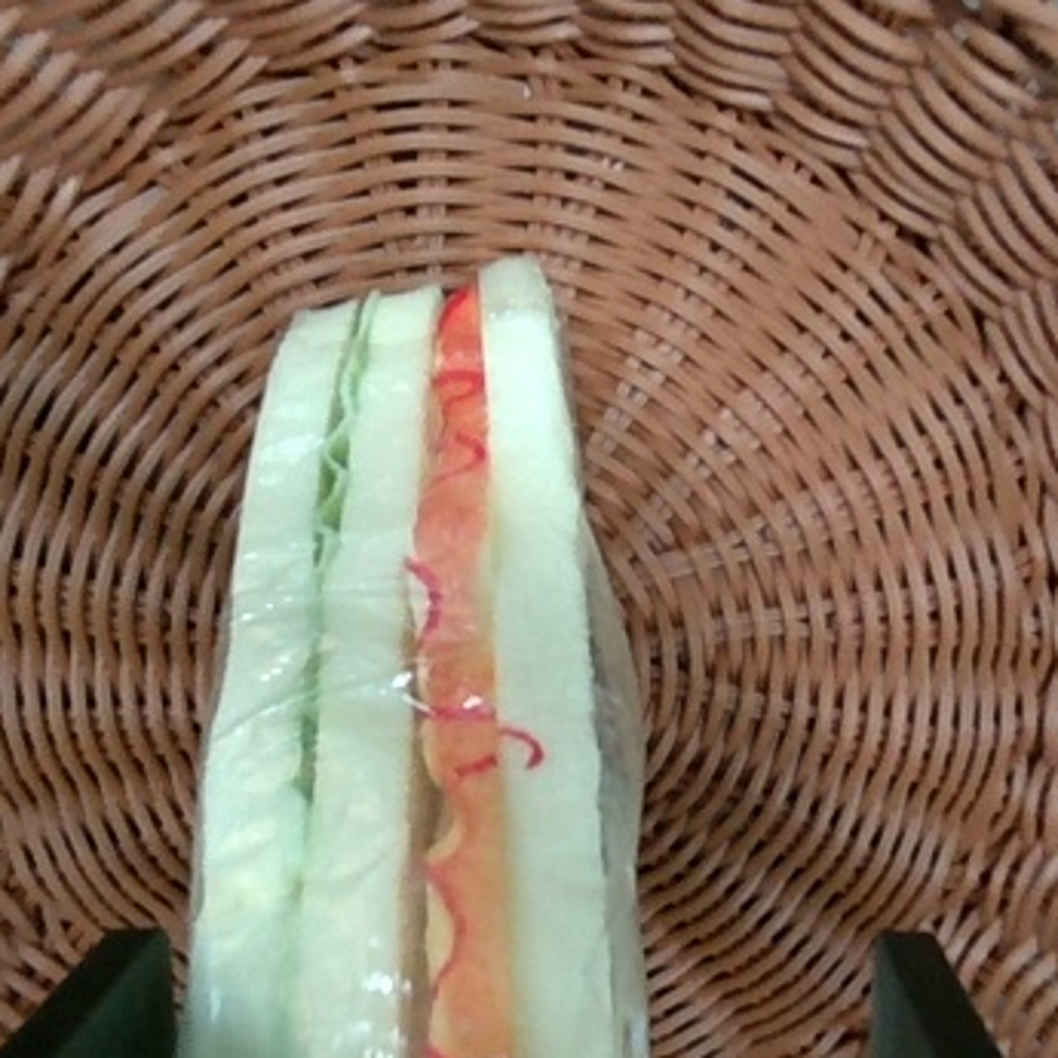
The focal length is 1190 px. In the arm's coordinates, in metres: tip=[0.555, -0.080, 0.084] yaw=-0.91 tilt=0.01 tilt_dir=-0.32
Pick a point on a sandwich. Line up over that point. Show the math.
Sandwich: at (412, 743)
Going straight down, the gripper lands at: (533, 951)
Offset right in the image ≈ -0.013 m
Offset up in the image ≈ 0.033 m
Image right, in the arm's axes = (cos(yaw), sin(yaw)) = (cos(-0.91), sin(-0.91)) = (0.614, -0.790)
Image up, in the arm's axes = (-sin(yaw), cos(yaw)) = (0.790, 0.614)
Move = offset right · image right + offset up · image up = -0.013 · (0.614, -0.790) + 0.033 · (0.790, 0.614) = (0.018, 0.031) m
Target = tip + move = (0.555, -0.080) + (0.018, 0.031) = (0.573, -0.049) m
Distance to move = √(0.018² + 0.031²) = 0.036 m
Lined up already (within 0.02 m)? 0.036 ≥ 0.02, so no
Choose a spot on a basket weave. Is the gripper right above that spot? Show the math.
Basket weave: at (1013, 430)
Going straight down, the gripper lands at: (533, 951)
Offset right in the image ≈ 0.089 m
Offset up in the image ≈ 0.067 m
Image right, in the arm's axes = (cos(yaw), sin(yaw)) = (cos(-0.91), sin(-0.91)) = (0.614, -0.790)
Image up, in the arm's axes = (-sin(yaw), cos(yaw)) = (0.790, 0.614)
Move = offset right · image right + offset up · image up = 0.089 · (0.614, -0.790) + 0.067 · (0.790, 0.614) = (0.108, -0.029) m
Target = tip + move = (0.555, -0.080) + (0.108, -0.029) = (0.663, -0.109) m
Distance to move = √(0.108² + (-0.029)²) = 0.112 m
Lined up (within 0.02 m)? 0.112 ≥ 0.02, so no
